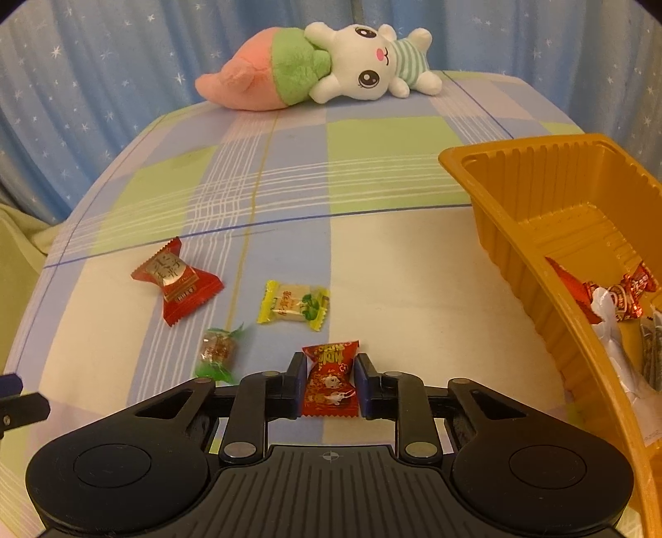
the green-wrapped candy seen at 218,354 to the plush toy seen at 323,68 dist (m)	0.378
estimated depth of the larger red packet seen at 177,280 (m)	0.206
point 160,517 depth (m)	0.034
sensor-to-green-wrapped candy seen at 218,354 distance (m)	0.179
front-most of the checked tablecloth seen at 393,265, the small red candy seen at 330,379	small red candy
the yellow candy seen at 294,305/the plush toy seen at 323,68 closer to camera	yellow candy
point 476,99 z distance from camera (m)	0.359
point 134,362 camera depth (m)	0.199
